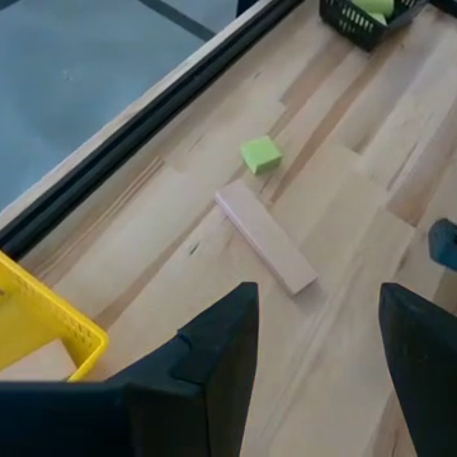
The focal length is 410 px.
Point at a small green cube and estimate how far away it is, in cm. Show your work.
Location: (262, 154)
Edge pixels: (245, 162), (276, 147)
Size in the image = sqrt((276 - 245)^2 + (162 - 147)^2) = 34 px
Physical size: about 3.6 cm
Depth = focal length * physical size / size in the image = 410 * 3.6 / 34 = 43.4 cm
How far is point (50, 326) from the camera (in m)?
0.320
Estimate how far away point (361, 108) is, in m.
0.498
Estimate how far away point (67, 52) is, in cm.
151.7
